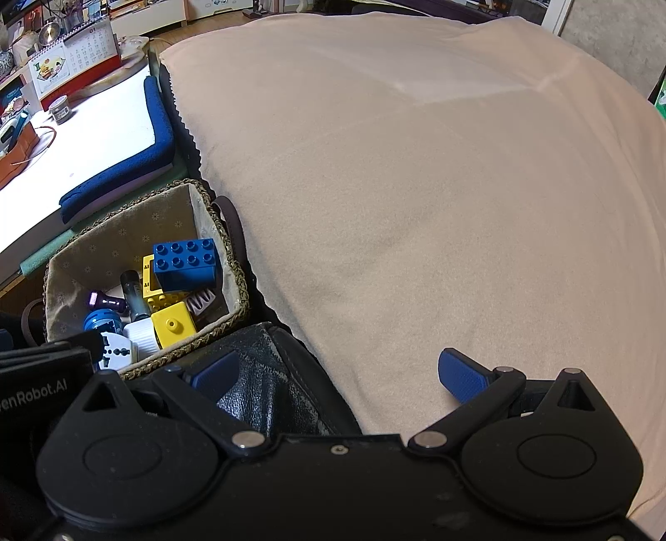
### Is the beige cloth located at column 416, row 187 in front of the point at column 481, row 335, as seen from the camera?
no

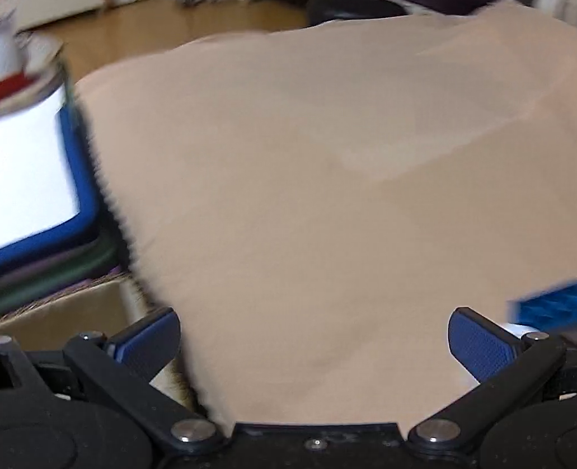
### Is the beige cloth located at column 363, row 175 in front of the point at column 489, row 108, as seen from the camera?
yes

